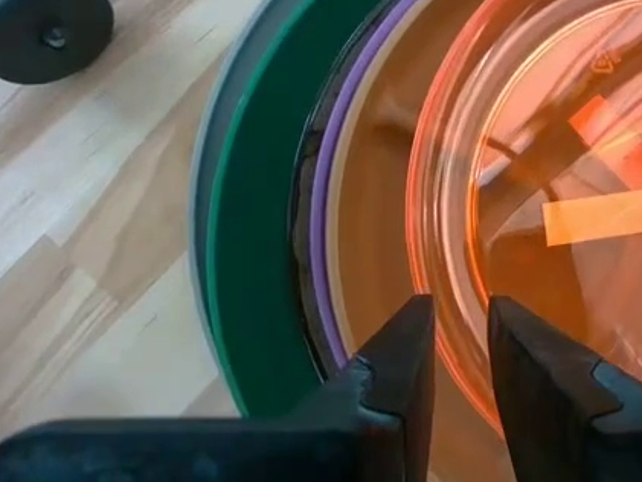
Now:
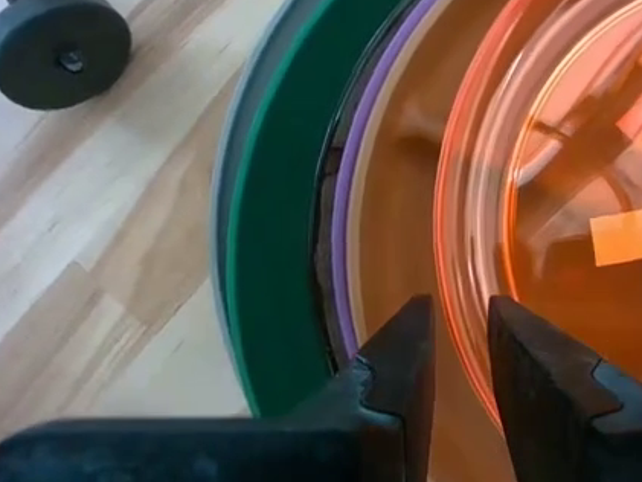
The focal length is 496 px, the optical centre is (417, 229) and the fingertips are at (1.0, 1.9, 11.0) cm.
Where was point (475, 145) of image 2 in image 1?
[443, 135]
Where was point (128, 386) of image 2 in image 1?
[98, 361]
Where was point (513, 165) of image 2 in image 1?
[475, 162]
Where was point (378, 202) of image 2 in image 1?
[357, 181]
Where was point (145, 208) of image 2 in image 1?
[122, 185]
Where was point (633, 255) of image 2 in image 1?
[578, 237]
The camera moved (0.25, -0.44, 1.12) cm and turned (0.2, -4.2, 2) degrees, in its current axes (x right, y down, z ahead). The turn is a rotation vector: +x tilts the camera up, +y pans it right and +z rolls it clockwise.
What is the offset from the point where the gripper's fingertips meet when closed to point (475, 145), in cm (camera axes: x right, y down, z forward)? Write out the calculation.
Same point in image 1: (443, 135)
Lens distortion: small
Without the rotation = (443, 135) rotated by (-0.2, 4.2, -2) degrees = (476, 135)
Disparity in y = 135 - 145 = -10 px
Pixels from centre = 135 - 229 = -94 px
Depth = (focal length * move down - pixels from centre * move ahead) / disparity = (496 * (-0.44) - (-94) * 1.12) / (-10) = (-218.24 - (-105.28)) / (-10) = -112.96 / (-10) = 11.3 cm
Right of the camera = (x - centre x) * depth / focal length = (475 - 417) * 11.3 / 496 = 1.3 cm
Down from the camera = (y - centre y) * depth / focal length = (145 - 229) * 11.3 / 496 = -1.9 cm
From the fingertips = (right, down, depth) - fingertips = (1.3, -1.9, 11.3) - (1.0, 1.9, 11.0) = (0.3, -3.8, 0.3) cm
Between the fingers? no
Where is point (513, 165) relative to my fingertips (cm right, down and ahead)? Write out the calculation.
Same point in image 1: (475, 162)
Lens distortion: small
Without the rotation = (475, 162) rotated by (-0.2, 4.2, -2) degrees = (510, 160)
Disparity in y = 160 - 165 = -5 px, too small to triangulate
Depth ≈ 12.0 cm
Right of the camera = (x - centre x) * depth / focal length = (513 - 417) * 12.0 / 496 = 2.3 cm
Down from the camera = (y - centre y) * depth / focal length = (165 - 229) * 12.0 / 496 = -1.5 cm
From the fingertips = (right, down, depth) - fingertips = (2.3, -1.5, 12.0) - (1.0, 1.9, 11.0) = (1.3, -3.4, 1.0) cm
Between the fingers? no
